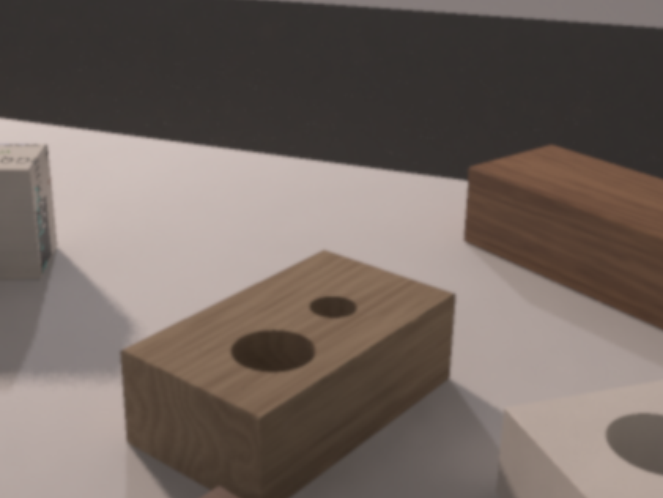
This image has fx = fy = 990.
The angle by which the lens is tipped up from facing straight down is 66 degrees.
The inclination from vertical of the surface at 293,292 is 90 degrees.
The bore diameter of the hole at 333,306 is 1.6 centimetres.
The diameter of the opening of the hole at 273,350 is 2.6 centimetres.
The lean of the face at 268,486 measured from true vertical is 0 degrees.
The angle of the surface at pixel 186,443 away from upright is 0 degrees.
